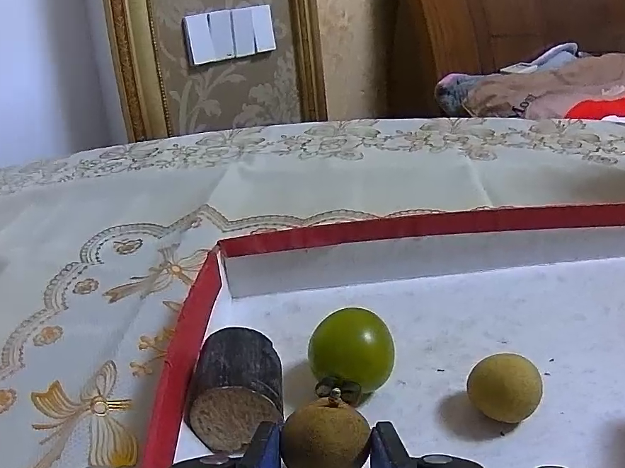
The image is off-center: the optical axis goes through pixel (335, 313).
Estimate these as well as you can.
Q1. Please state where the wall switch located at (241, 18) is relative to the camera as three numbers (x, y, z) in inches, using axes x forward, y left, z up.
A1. (32.8, 5.8, 20.2)

